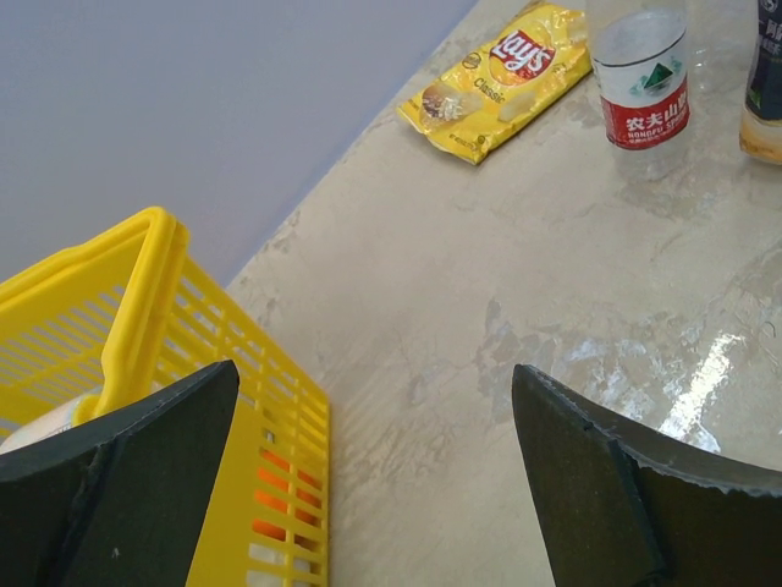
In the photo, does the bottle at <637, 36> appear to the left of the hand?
No.

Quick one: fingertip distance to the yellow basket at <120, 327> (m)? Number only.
0.164

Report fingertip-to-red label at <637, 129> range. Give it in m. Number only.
0.344

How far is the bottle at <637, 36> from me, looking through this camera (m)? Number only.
0.322

